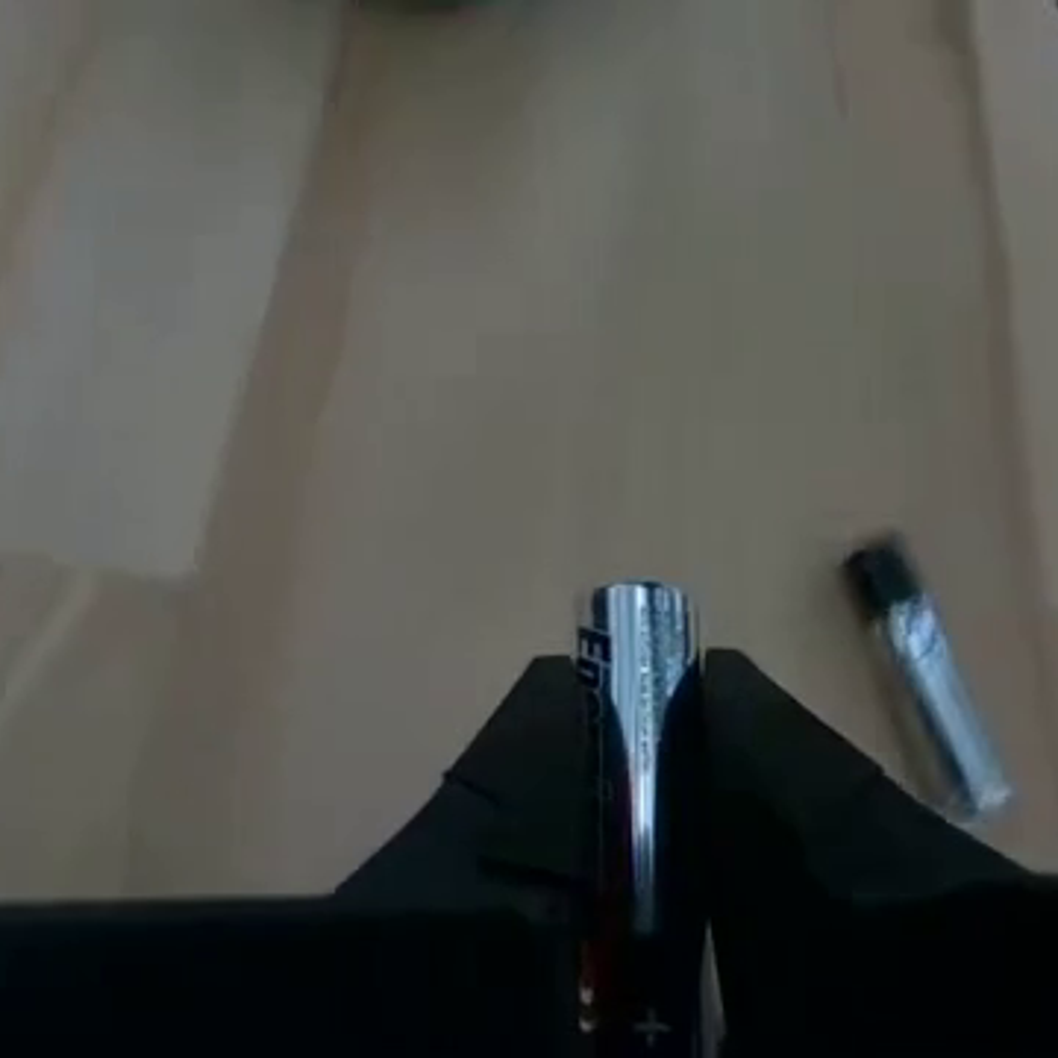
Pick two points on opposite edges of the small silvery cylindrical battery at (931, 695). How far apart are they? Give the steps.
Actual span ≈ 4.5 cm
Opposite edges: (867, 544), (984, 818)
Apparent span = √((984 - 867)² + (818 - 544)²) = 298 px
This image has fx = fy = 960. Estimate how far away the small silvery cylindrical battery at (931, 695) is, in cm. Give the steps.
Distance = focal length × actual span / apparent span = 960 × 4.5 / 298 = 14.5 cm
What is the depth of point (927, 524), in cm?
16.0
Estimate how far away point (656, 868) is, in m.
0.089
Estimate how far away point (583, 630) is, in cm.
10.6
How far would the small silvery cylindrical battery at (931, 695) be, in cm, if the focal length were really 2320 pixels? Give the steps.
Distance = focal length × actual span / apparent span = 2320 × 4.5 / 298 = 35.0 cm
